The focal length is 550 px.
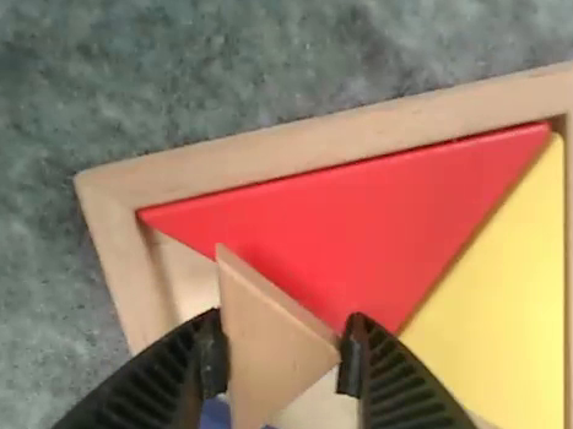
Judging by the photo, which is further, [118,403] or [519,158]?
[519,158]

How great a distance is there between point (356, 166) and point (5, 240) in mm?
84

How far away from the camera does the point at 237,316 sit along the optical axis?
4.54 inches

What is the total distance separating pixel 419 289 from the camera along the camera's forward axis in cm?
14.1

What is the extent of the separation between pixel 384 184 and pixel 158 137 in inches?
2.11

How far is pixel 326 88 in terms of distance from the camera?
0.423ft

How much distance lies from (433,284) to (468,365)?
2.7 cm

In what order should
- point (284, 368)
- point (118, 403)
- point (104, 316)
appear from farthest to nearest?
point (104, 316) → point (284, 368) → point (118, 403)

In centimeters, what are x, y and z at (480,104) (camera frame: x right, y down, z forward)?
(4.4, -2.5, 12.9)

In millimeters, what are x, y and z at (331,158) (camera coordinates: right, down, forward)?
(10, -13, 128)

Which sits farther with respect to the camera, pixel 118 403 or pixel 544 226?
pixel 544 226

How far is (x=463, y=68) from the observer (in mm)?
132

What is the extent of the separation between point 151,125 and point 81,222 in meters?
0.029

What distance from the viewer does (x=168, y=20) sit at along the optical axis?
4.76 inches

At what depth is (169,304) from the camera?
13.5cm

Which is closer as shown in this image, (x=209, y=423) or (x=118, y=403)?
(x=118, y=403)

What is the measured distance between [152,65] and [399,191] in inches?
2.49

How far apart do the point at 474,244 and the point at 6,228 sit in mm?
113

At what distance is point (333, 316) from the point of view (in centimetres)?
13.9

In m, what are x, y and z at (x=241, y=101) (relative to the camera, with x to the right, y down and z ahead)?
(-0.010, -0.026, 0.127)

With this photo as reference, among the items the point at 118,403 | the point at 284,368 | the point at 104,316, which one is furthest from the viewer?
the point at 104,316

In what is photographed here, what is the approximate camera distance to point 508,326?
14.7cm

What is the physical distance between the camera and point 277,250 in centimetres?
13.3
